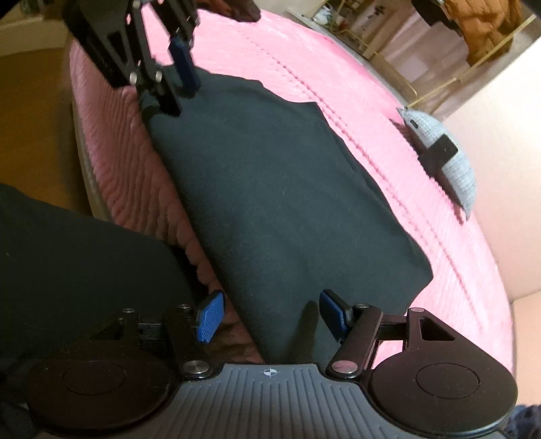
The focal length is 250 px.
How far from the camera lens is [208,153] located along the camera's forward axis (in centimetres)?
19.8

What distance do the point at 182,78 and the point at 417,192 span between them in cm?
51.4

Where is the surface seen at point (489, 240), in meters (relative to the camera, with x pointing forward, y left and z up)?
(1.093, -1.284, -0.030)

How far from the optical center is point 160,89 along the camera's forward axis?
0.18 metres

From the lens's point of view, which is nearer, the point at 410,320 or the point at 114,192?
the point at 410,320

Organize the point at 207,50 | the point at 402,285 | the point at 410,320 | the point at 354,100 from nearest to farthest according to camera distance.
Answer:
the point at 410,320 < the point at 402,285 < the point at 207,50 < the point at 354,100

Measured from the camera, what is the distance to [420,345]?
6.3 cm

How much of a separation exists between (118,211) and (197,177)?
0.17m

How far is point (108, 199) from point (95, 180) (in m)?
0.08

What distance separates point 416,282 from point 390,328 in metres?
0.22

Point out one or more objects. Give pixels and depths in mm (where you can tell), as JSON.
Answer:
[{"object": "crumpled brown clothing", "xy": [243, 8]}, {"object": "clothes rack", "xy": [471, 69]}, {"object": "grey pillow", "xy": [449, 158], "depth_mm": 693}]

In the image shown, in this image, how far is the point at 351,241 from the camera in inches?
9.38

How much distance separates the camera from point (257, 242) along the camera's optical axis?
179 mm

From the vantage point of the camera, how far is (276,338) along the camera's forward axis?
15.7 centimetres

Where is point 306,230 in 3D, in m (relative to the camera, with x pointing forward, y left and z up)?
(0.213, -0.028, 0.004)

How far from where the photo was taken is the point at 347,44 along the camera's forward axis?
1.60 m

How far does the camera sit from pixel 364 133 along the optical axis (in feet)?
1.58

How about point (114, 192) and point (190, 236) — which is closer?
point (190, 236)
